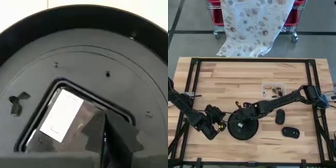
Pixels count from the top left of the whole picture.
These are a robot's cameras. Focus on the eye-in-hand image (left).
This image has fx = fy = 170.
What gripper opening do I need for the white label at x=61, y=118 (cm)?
2.0 centimetres

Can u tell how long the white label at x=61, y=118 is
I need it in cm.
3.6 centimetres

